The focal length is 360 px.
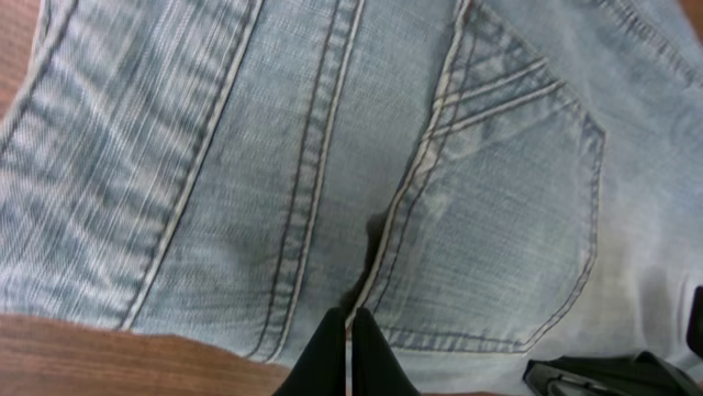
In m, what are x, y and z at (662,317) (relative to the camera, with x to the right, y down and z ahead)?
(0.224, 0.085, 0.255)

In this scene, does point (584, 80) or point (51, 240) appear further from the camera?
point (584, 80)

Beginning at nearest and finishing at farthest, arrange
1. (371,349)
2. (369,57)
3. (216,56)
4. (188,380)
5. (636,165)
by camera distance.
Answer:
(371,349), (216,56), (369,57), (188,380), (636,165)

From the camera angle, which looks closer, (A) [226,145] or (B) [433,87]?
(A) [226,145]

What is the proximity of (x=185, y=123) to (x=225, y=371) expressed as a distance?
0.11 meters

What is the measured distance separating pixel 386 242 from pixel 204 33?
0.286 ft

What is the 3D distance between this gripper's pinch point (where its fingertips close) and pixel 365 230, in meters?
0.04

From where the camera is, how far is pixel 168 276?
0.320 feet

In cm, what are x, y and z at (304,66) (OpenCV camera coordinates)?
(-1.4, -4.0, 10.7)

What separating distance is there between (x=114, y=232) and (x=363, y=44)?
0.09 m

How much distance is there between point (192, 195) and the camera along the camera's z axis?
0.10 meters

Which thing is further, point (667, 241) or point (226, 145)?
point (667, 241)

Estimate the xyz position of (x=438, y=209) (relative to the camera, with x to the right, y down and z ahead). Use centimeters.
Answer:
(3.3, 0.4, 13.7)

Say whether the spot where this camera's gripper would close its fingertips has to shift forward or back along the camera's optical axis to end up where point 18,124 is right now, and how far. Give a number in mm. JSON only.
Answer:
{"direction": "back", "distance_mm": 18}

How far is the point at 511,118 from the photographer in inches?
5.59

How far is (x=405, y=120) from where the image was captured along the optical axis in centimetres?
12.4

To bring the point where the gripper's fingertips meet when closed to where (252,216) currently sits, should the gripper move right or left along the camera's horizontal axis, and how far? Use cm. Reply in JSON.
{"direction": "left", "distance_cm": 2.9}

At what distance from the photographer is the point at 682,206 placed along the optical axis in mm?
235

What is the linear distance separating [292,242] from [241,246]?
0.02 metres

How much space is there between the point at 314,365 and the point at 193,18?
3.45 inches

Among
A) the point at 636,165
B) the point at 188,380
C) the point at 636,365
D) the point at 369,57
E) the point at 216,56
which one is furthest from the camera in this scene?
the point at 636,365

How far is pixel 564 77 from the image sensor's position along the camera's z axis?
153mm

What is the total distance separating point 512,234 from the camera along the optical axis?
162mm

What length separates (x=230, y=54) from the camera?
9.6 cm

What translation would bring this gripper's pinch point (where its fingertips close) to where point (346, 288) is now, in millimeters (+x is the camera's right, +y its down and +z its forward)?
(-1, -1, 35)

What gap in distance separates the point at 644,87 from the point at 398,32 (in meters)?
0.15

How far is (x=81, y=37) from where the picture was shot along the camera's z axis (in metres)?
0.08
